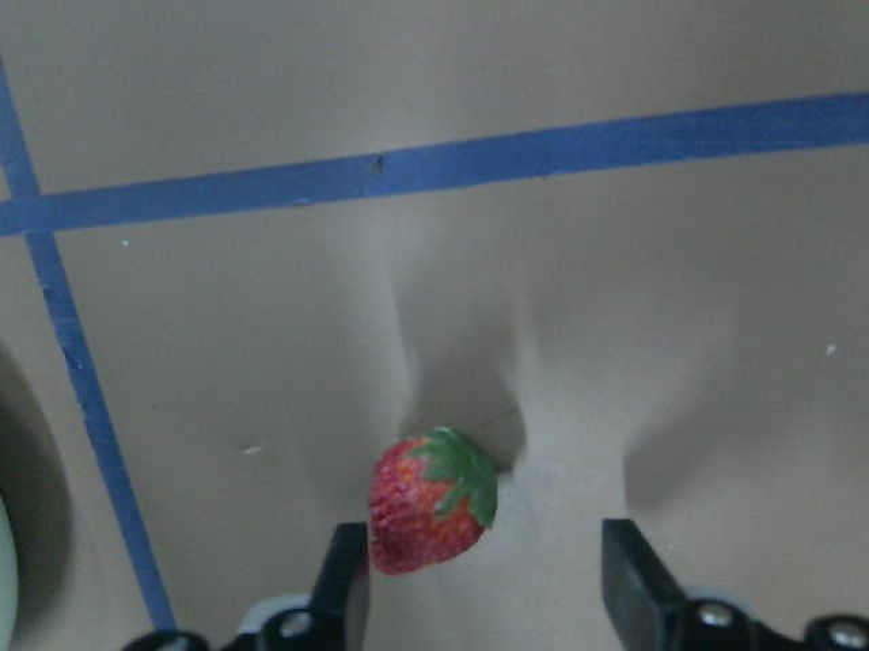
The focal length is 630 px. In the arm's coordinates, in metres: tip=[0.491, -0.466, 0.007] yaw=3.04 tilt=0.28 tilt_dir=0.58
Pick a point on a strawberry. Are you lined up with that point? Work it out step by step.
Strawberry: at (432, 498)
Going straight down, the gripper lands at: (491, 527)
Gap right in the picture ≈ -0.009 m
Gap up in the picture ≈ 0.023 m
Picture right, in the arm's axes = (cos(yaw), sin(yaw)) = (cos(3.04), sin(3.04)) = (-0.995, 0.101)
Picture up, in the arm's axes = (-sin(yaw), cos(yaw)) = (-0.101, -0.995)
Move = gap right × picture right + gap up × picture up = -0.009 × (-0.995, 0.101) + 0.023 × (-0.101, -0.995) = (0.007, -0.024) m
Target = tip + move = (0.491, -0.466) + (0.007, -0.024) = (0.498, -0.490) m
Length of the move = √(0.007² + (-0.024)²) = 0.025 m
Lined up (within 0.02 m)? 0.025 ≥ 0.02, so no
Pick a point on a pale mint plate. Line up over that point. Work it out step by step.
Pale mint plate: at (7, 548)
Going straight down, the gripper lands at: (491, 527)
Gap right in the picture ≈ -0.143 m
Gap up in the picture ≈ -0.013 m
Picture right, in the arm's axes = (cos(yaw), sin(yaw)) = (cos(3.04), sin(3.04)) = (-0.995, 0.101)
Picture up, in the arm's axes = (-sin(yaw), cos(yaw)) = (-0.101, -0.995)
Move = gap right × picture right + gap up × picture up = -0.143 × (-0.995, 0.101) + (-0.013) × (-0.101, -0.995) = (0.144, -0.002) m
Target = tip + move = (0.491, -0.466) + (0.144, -0.002) = (0.635, -0.468) m
Length of the move = √(0.144² + (-0.002)²) = 0.144 m
Already lined up (within 0.02 m)? 0.144 ≥ 0.02, so no
